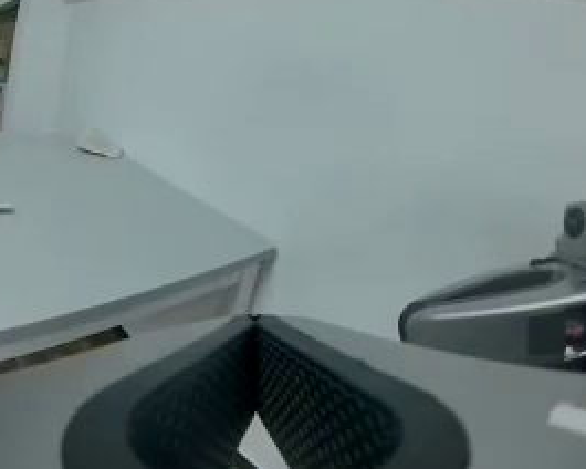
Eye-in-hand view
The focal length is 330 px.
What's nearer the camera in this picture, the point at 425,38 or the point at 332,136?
the point at 425,38
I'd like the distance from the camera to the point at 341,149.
24.4 inches
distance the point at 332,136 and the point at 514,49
13.7 inches
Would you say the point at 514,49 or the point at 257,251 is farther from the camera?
the point at 257,251
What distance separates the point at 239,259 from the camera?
24.9 inches
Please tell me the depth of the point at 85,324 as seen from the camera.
16.3 inches
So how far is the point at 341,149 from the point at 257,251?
10.4 inches
